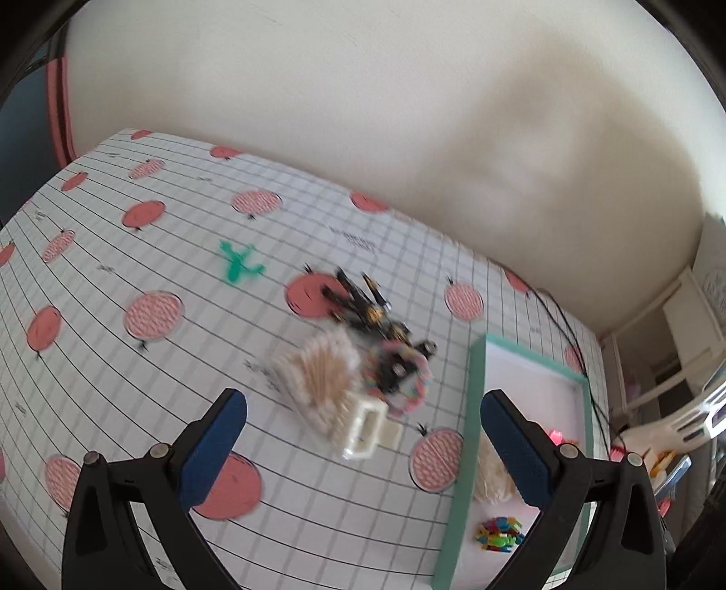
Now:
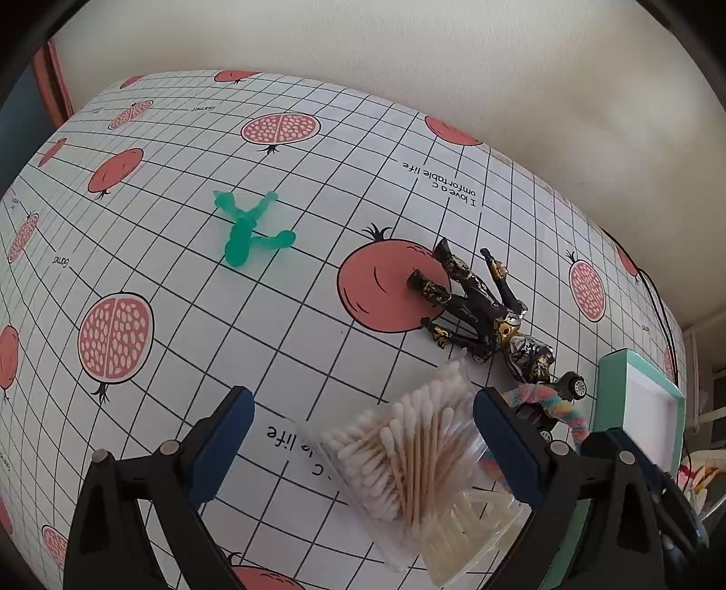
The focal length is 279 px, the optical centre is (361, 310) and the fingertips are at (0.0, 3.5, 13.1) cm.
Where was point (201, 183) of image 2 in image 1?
[208, 234]
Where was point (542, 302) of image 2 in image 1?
[417, 307]
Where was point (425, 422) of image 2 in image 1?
[323, 350]
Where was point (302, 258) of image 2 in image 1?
[267, 280]
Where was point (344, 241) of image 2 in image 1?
[290, 273]
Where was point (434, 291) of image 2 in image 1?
[336, 297]
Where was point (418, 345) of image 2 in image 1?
[326, 323]
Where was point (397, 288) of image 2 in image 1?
[316, 296]
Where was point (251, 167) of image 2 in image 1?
[238, 228]
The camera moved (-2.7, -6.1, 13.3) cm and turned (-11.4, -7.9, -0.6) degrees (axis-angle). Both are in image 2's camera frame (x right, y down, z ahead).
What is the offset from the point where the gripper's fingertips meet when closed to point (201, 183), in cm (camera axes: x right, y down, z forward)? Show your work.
Same point in image 1: (208, 234)
Lens distortion: large, but it mostly cancels out here
Without the rotation = (208, 234) rotated by (11.4, 7.9, 0.6) degrees = (247, 176)
Parallax in x = 247 − 201 = 46 px
Pixels from centre = 247 − 361 = -114 px
Depth = (focal length × move right − pixels from centre × move ahead) ÷ parallax = (279 × (-2.7) − (-114) × 13.3) ÷ 46 = (-753.3 − (-1516.2)) ÷ 46 = 762.9 ÷ 46 = 16.6 cm
Right of the camera ≈ -11.9 cm
Down from the camera ≈ -9.5 cm
Offset = (right, down, depth) − fingertips = (-11.9, -9.5, 16.6) − (0.0, 3.5, 13.1) = (-11.9, -13.0, 3.5) cm
If I closed now, would that point be between the fingertips? no
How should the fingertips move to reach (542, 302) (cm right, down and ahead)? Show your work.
Same point in image 1: (417, 307)
Lens distortion: too large to triangulate
Estimated depth ≈ 18.1 cm
Right of the camera ≈ 13.9 cm
Down from the camera ≈ -0.6 cm
Offset = (right, down, depth) − fingertips = (13.9, -0.6, 18.1) − (0.0, 3.5, 13.1) = (13.9, -4.1, 5.0) cm
If I closed now, would that point be between the fingertips? no
